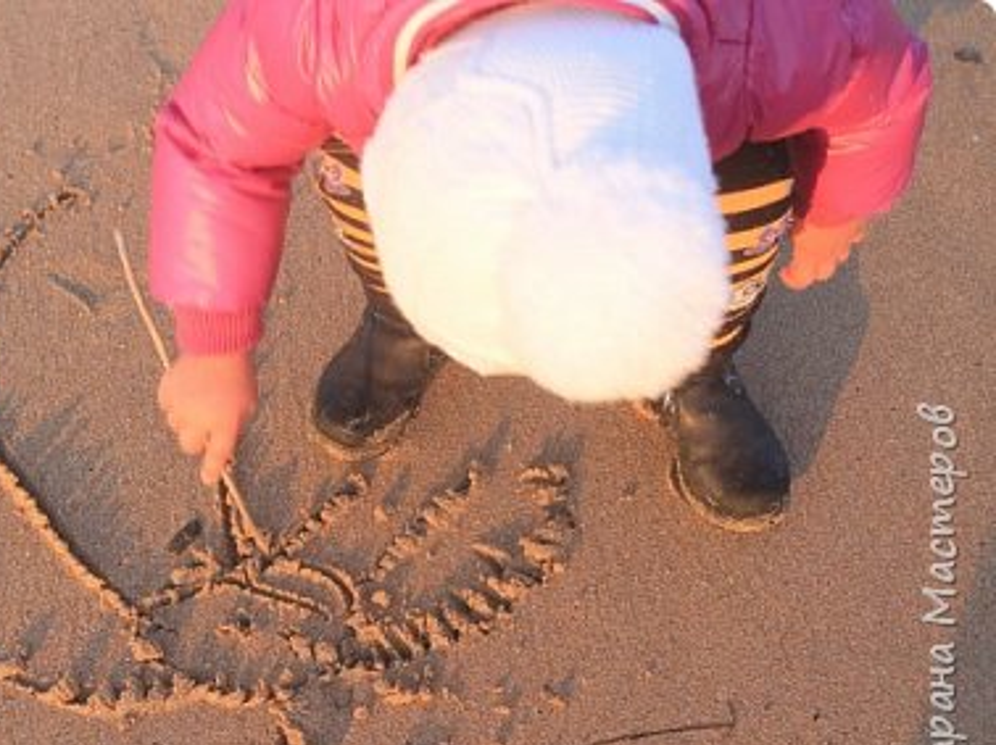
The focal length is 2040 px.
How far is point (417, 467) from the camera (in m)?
1.684
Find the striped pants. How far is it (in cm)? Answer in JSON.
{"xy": [736, 201], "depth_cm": 145.0}
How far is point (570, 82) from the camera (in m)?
1.144
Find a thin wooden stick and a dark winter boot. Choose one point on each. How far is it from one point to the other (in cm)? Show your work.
Thin wooden stick: pixel (167, 364), depth ≈ 173.5 cm
Dark winter boot: pixel (725, 451), depth ≈ 163.4 cm
Gap across the image ≈ 46.0 cm
Depth gap = 173.5 − 163.4 = 10.1 cm
Distance = √(gap across the image² + depth gap²) = √(46.0² + 10.1²) = 47.1 cm
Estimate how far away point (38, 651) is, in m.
1.605
